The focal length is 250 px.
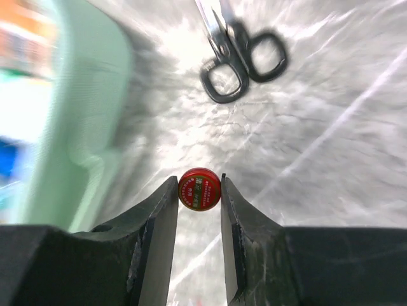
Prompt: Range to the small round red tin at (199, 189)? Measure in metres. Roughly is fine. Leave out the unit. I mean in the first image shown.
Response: 0.14

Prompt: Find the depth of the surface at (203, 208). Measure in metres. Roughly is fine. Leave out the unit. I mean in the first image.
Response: 0.14

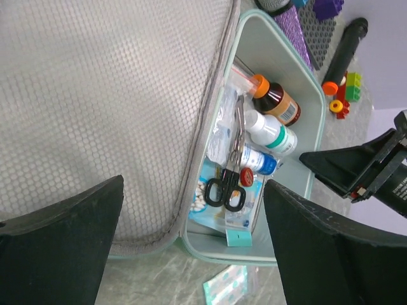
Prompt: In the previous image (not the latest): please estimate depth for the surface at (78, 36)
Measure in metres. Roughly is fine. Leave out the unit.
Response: 0.12

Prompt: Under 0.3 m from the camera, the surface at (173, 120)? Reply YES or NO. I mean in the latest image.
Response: YES.

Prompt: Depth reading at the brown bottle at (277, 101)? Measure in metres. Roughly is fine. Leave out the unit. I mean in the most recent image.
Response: 0.33

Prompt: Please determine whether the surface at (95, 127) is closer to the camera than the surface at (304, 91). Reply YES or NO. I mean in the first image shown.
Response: YES.

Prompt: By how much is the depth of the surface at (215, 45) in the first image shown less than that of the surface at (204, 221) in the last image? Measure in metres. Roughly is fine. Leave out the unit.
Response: 0.12

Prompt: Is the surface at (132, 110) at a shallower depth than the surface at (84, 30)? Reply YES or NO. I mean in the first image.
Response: NO.

